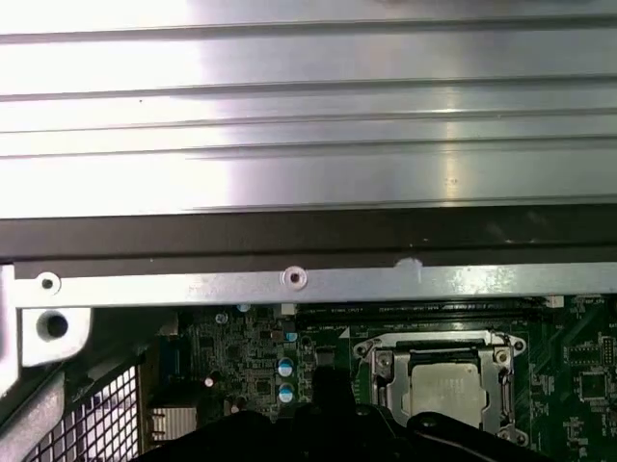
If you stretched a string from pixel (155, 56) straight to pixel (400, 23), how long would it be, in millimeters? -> roughly 159mm
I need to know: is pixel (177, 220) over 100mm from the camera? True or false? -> false
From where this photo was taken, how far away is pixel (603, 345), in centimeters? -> roughly 22.9cm
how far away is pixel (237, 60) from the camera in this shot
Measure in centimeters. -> roughly 24.3cm
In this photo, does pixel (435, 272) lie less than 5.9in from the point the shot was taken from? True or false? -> true
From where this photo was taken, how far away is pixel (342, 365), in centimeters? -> roughly 22.6cm
